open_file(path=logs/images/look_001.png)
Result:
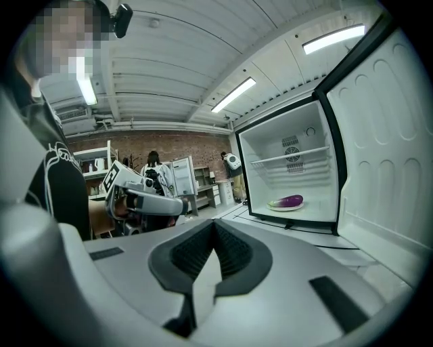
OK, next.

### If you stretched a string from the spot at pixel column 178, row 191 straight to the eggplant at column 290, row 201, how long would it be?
~81.2 inches

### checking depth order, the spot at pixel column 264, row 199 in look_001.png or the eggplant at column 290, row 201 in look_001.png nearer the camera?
the eggplant at column 290, row 201 in look_001.png

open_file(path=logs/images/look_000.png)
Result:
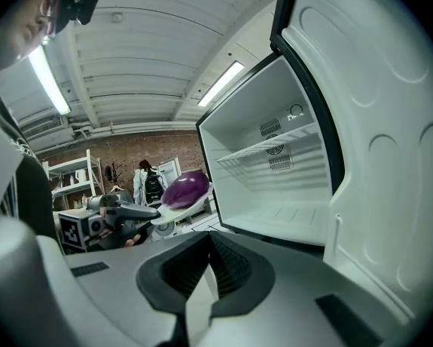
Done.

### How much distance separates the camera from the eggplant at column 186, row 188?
~6.6 inches

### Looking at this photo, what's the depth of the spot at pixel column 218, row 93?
~93.9 inches

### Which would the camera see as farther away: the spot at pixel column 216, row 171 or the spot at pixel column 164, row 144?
the spot at pixel column 164, row 144

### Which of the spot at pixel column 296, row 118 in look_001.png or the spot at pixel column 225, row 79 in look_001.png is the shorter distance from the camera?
the spot at pixel column 296, row 118 in look_001.png

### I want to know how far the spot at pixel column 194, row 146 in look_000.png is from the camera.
~127.8 inches

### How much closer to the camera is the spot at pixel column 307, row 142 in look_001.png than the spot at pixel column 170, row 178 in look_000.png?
61.0 inches

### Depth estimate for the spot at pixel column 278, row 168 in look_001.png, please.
~21.6 inches

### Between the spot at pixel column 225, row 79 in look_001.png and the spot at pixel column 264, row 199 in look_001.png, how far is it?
~79.5 inches

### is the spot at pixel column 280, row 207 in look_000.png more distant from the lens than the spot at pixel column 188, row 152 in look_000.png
no

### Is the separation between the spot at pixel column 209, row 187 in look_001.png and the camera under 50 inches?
no

